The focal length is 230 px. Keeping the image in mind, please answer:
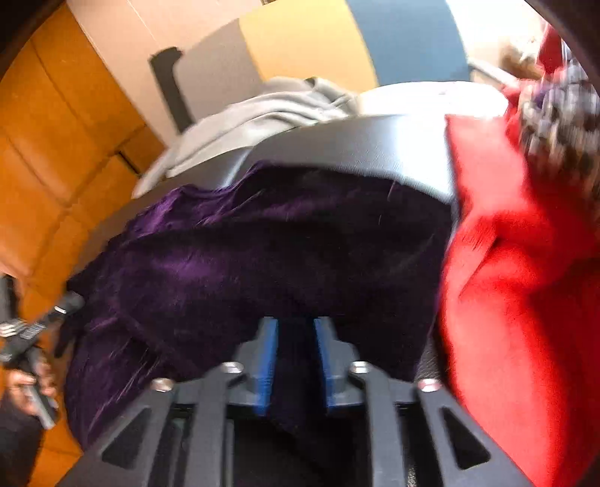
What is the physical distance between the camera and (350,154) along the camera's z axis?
9.64 inches

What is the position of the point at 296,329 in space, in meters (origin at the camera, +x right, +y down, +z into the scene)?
(0.001, 0.040, 0.129)

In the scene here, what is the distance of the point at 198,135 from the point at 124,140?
0.682 metres

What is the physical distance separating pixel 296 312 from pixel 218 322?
0.058 meters

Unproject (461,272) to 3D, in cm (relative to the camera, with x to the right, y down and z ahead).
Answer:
(9.5, 0.7, 10.6)

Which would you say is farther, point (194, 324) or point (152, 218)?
point (152, 218)

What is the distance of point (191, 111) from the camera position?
793 mm

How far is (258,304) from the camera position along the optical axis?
5.84 inches

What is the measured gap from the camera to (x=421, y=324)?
0.101 meters

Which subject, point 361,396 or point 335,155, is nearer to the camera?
point 361,396

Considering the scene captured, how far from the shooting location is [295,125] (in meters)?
0.554

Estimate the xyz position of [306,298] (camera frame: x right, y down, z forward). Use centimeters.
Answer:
(0.7, 2.3, 13.8)

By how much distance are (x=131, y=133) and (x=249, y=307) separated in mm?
1415

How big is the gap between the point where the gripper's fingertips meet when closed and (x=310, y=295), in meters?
0.020

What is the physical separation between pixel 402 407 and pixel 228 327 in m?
0.119

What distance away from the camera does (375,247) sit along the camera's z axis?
141 mm

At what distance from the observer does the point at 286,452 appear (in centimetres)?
9.7

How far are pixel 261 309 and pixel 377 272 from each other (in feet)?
0.249

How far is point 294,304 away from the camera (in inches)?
5.47

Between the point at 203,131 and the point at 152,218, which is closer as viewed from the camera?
the point at 152,218

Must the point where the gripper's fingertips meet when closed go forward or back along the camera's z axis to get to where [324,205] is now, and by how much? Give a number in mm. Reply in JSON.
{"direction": "forward", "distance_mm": 49}

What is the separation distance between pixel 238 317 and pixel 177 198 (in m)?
0.238

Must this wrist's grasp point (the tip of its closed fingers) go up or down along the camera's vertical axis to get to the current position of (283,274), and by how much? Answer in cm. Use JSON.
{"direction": "up", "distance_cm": 2.7}

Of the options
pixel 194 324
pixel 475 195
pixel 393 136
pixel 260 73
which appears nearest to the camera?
pixel 475 195

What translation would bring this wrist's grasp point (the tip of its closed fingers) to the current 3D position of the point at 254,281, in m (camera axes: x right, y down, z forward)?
(-0.029, -0.022, 0.031)

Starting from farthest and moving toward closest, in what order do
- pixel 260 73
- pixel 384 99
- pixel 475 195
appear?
pixel 260 73 > pixel 384 99 > pixel 475 195

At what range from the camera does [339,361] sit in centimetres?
8.0
